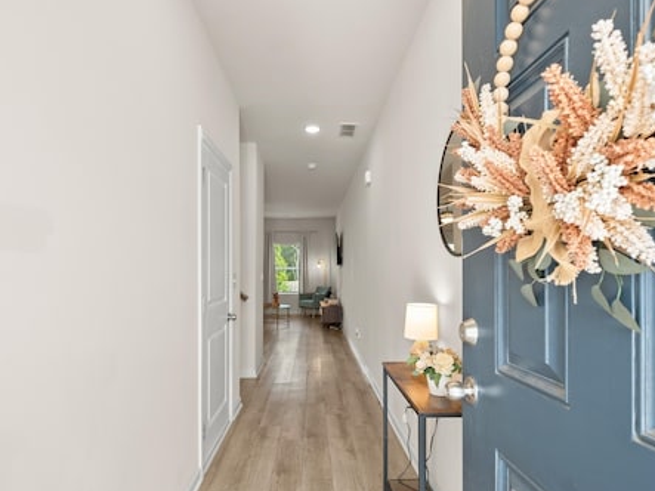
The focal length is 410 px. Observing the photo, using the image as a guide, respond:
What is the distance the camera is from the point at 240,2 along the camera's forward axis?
7.73 ft

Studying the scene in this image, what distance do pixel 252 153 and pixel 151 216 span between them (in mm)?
3110

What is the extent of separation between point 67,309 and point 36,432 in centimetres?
32

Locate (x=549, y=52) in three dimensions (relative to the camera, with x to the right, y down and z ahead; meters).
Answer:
(0.37, -0.32, 0.70)

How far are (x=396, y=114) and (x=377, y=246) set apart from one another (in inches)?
54.4

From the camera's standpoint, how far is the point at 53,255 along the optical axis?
3.57 feet

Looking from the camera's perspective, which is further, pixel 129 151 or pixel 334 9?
pixel 334 9

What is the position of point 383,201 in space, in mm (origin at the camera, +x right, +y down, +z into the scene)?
(519, -402, 3829)

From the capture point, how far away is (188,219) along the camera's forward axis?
7.49 feet

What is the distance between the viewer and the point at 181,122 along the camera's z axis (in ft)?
7.22

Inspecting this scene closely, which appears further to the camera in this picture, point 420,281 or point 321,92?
point 321,92

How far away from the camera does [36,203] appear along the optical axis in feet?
3.35

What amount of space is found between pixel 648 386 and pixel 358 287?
5.45 meters

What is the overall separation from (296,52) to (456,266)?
193 centimetres

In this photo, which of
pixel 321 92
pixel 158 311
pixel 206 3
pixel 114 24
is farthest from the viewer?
pixel 321 92

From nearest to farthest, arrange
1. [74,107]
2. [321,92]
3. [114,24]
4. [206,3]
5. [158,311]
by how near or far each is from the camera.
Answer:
[74,107] < [114,24] < [158,311] < [206,3] < [321,92]

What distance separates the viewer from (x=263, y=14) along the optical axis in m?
2.47

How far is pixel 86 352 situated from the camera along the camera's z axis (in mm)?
1223

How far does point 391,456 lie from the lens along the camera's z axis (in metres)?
2.74

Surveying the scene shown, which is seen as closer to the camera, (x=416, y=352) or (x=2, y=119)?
(x=2, y=119)

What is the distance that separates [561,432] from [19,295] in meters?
1.14

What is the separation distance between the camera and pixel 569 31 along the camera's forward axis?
65 centimetres

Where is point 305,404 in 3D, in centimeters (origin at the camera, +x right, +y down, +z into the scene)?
(-21, 151, 384)
